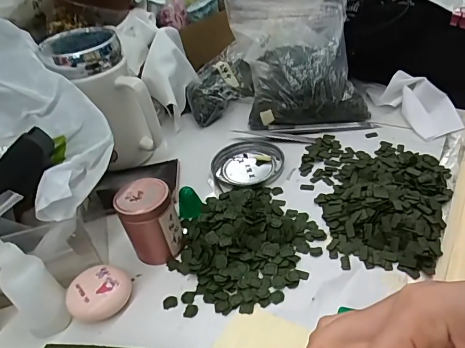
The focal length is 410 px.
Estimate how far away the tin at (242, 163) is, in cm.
45.9
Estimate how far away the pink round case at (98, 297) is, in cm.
33.1
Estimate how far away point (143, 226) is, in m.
0.337
